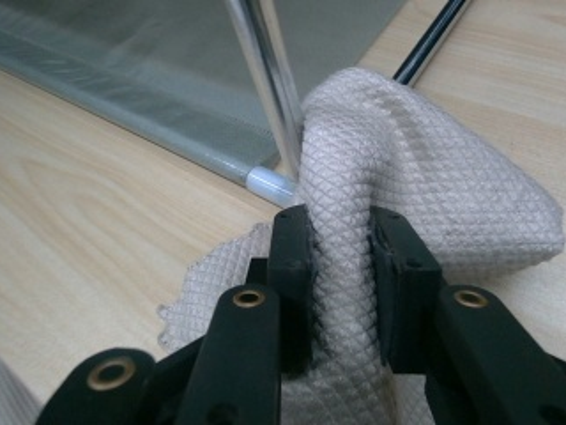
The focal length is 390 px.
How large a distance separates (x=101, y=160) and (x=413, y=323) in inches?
6.97

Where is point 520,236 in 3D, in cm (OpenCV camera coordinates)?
(5.8, 0.6, 9.1)

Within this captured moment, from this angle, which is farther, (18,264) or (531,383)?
(18,264)

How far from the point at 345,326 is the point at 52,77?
0.253m

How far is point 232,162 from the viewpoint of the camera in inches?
6.80

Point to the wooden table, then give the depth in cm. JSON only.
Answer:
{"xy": [61, 204], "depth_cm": 18.6}

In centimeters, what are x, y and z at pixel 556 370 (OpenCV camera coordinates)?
(3.6, 2.1, 4.8)

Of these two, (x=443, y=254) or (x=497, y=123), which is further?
(x=497, y=123)

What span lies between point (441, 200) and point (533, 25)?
147 millimetres

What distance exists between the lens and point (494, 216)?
9.3 centimetres

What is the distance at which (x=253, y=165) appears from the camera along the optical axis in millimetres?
168

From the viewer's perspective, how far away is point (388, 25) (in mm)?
204

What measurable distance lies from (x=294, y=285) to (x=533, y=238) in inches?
2.47

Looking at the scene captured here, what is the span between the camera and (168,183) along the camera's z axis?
0.178m

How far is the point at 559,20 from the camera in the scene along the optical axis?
0.179 metres

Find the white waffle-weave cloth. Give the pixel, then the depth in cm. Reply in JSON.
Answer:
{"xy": [421, 177], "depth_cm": 10.1}

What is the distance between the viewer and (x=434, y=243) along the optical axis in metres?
0.096

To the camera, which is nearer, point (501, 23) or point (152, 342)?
point (152, 342)

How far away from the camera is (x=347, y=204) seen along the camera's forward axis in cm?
9.1
